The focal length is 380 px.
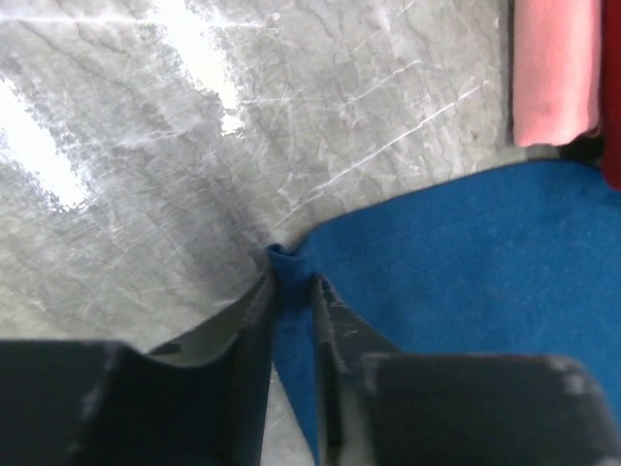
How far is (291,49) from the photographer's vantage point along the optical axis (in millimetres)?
131

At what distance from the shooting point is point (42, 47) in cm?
10.9

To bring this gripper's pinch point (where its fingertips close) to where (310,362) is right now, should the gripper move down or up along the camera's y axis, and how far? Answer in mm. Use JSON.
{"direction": "down", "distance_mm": 38}

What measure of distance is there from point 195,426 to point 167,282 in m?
0.091

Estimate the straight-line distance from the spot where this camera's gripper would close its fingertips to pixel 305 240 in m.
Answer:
0.017

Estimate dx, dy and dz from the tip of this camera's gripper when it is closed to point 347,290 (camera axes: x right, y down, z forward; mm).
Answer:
(23, 6, 14)

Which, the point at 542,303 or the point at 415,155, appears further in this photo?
the point at 542,303

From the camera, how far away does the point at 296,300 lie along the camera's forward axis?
15.5 centimetres

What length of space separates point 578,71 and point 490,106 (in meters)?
0.033

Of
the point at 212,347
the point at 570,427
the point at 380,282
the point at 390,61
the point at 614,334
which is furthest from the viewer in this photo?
the point at 614,334

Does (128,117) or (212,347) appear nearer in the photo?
(212,347)

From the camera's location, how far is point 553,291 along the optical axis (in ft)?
0.669

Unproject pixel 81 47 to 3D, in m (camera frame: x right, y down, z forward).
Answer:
(-0.068, -0.056, 0.112)

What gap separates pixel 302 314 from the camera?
158mm

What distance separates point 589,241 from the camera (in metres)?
0.201

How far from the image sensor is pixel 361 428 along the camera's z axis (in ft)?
0.112

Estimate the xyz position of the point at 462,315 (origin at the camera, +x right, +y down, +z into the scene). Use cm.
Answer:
(7.6, 3.9, 18.7)

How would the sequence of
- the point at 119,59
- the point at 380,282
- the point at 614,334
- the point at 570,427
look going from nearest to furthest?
the point at 570,427
the point at 119,59
the point at 380,282
the point at 614,334

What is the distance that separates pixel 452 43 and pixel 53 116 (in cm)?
14.5

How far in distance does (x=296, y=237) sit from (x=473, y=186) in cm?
8.4

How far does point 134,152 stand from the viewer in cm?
12.5

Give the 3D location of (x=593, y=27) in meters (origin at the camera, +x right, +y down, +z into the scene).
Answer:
(0.101, -0.074, 0.133)

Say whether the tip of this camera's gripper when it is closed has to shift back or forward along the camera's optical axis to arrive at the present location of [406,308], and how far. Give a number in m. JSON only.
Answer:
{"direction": "forward", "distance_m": 0.026}

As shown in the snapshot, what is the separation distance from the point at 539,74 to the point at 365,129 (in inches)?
2.79

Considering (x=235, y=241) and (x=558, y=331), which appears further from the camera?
(x=558, y=331)

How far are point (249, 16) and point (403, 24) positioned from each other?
5.8 cm

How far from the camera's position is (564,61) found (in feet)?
0.456
